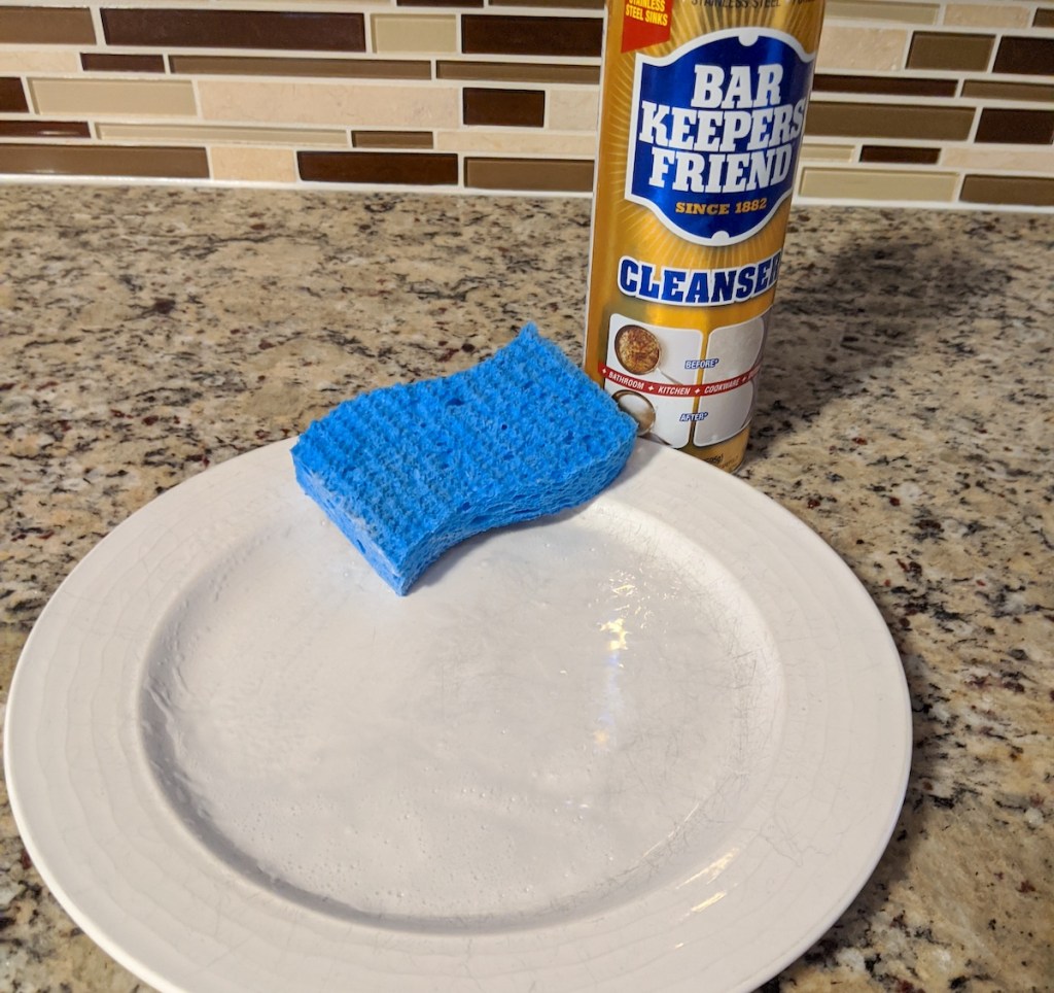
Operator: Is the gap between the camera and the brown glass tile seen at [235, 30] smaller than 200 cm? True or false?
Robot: true
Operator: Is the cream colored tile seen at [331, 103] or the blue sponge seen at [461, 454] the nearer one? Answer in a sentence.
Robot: Of the blue sponge seen at [461, 454] and the cream colored tile seen at [331, 103], the one nearer the lens is the blue sponge.
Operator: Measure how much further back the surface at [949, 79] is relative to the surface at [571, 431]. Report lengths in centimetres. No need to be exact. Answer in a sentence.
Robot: Subtracting the depth of the surface at [571, 431] from that of the surface at [949, 79] gives 21 cm.
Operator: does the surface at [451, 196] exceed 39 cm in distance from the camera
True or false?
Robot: true
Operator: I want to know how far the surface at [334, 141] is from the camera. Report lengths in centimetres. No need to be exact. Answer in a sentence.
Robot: The camera is separated from the surface at [334, 141] by 85 cm.
